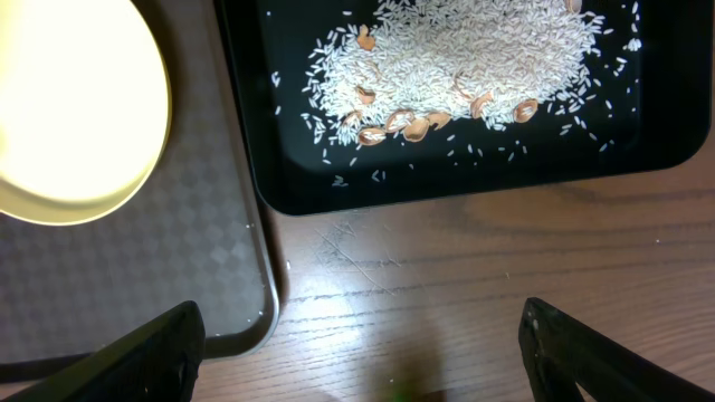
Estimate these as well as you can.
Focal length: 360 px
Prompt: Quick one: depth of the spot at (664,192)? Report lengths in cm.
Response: The camera is 25.9 cm from the spot at (664,192).

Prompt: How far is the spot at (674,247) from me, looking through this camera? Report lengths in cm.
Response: Close to 26.6 cm.

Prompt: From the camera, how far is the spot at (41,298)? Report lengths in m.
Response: About 0.298 m from the camera.

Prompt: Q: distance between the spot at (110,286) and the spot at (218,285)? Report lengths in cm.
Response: It comes to 9.2 cm.

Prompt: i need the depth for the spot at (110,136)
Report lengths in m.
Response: Roughly 0.270 m.

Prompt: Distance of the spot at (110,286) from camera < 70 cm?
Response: yes

